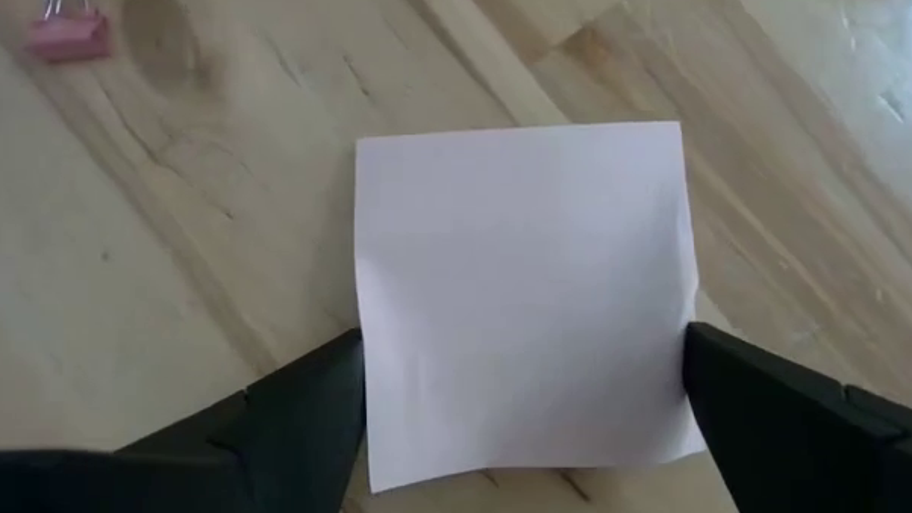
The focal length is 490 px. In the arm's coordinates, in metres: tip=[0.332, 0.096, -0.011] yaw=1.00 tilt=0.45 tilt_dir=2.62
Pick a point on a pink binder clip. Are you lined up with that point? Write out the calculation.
Pink binder clip: at (70, 34)
Going straight down, the gripper lands at: (533, 346)
Gap right in the picture ≈ -0.106 m
Gap up in the picture ≈ 0.071 m
Picture right, in the arm's axes = (cos(yaw), sin(yaw)) = (cos(1.00), sin(1.00)) = (0.540, 0.841)
Picture up, in the arm's axes = (-sin(yaw), cos(yaw)) = (-0.841, 0.540)
Move = gap right · picture right + gap up · picture up = -0.106 · (0.540, 0.841) + 0.071 · (-0.841, 0.540) = (-0.117, -0.051) m
Target = tip + move = (0.332, 0.096) + (-0.117, -0.051) = (0.215, 0.045) m
Distance to move = √((-0.117)² + (-0.051)²) = 0.128 m
Lined up (within 0.02 m)? 0.128 ≥ 0.02, so no
